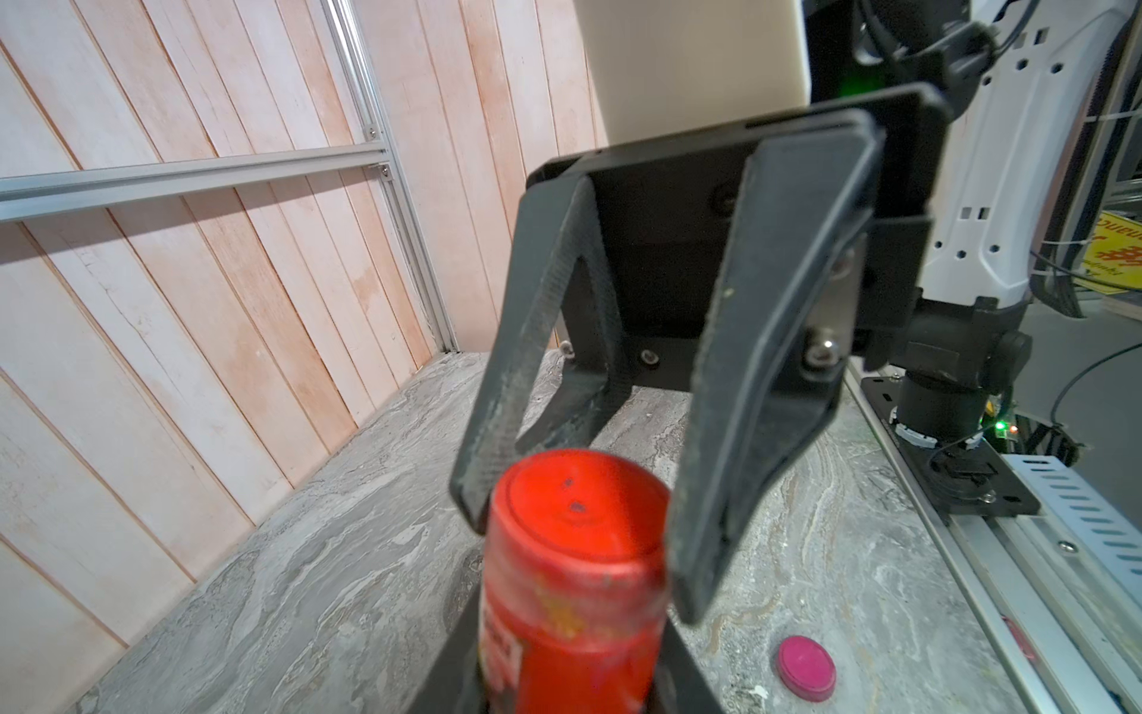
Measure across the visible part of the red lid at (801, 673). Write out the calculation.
Physical size ≈ 3.5 cm
Edges: (787, 687), (825, 650)
Size in the image = √((825 − 787)² + (687 − 650)²) = 53 px
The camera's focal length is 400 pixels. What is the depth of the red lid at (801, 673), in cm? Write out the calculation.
Depth = focal length × physical size ÷ size in the image = 400 × 3.5 ÷ 53 = 26.4 cm
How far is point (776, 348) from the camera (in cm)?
6.4
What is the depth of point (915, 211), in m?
0.077
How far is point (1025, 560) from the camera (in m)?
0.297
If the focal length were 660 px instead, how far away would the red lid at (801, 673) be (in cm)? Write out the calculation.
Depth = focal length × physical size ÷ size in the image = 660 × 3.5 ÷ 53 = 43.6 cm
